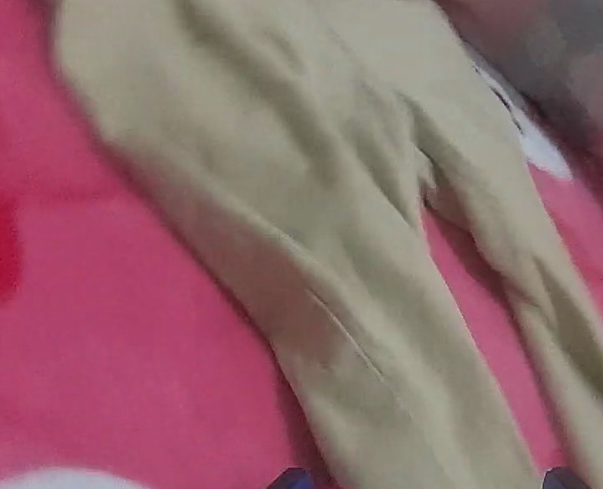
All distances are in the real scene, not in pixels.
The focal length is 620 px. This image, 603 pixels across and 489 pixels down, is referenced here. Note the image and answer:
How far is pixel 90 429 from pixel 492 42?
0.587m

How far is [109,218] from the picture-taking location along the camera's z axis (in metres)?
0.208

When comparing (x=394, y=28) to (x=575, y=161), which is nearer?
(x=394, y=28)

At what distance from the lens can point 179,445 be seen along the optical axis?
6.47 inches

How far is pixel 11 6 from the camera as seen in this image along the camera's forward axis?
252 millimetres

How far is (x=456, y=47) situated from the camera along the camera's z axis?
20.25 inches

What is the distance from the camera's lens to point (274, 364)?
0.205 m

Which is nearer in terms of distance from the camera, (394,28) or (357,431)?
(357,431)

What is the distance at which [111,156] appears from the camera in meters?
0.229

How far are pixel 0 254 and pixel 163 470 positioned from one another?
0.260 ft

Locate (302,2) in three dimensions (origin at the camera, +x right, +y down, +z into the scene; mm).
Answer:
(-5, -158, 389)

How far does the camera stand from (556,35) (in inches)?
21.88

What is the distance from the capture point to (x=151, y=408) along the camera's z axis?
168mm

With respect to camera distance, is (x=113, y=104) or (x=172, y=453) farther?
(x=113, y=104)

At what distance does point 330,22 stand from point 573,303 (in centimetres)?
24.1

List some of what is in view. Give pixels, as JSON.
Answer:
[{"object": "trousers", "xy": [285, 119]}]

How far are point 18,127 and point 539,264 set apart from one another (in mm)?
272

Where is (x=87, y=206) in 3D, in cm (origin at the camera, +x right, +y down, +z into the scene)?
(-7.3, -1.5, 20.6)
